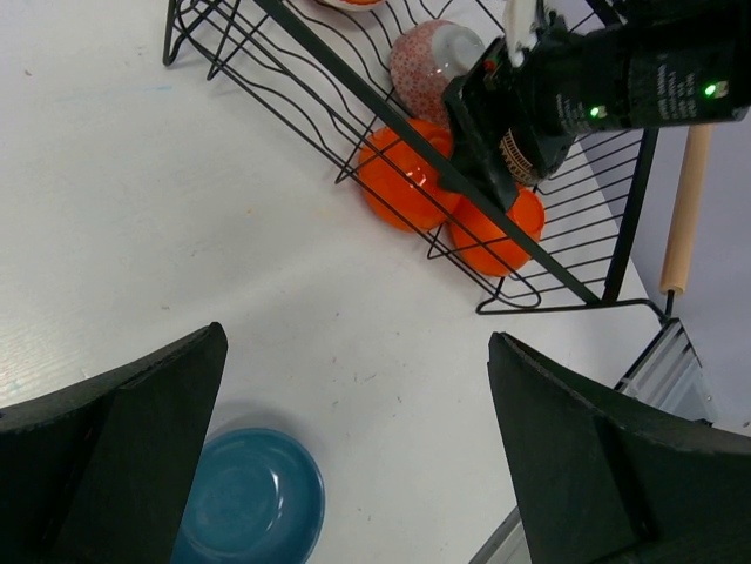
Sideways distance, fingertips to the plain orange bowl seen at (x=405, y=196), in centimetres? 3.1 cm to the right.
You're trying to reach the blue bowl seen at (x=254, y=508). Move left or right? Left.
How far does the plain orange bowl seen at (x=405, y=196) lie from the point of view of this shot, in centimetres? ~41.5 cm.
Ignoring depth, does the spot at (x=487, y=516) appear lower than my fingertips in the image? Yes.
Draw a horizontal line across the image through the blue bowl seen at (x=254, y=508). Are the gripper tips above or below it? Above.
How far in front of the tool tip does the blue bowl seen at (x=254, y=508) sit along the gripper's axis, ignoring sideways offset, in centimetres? ~0.9 cm.
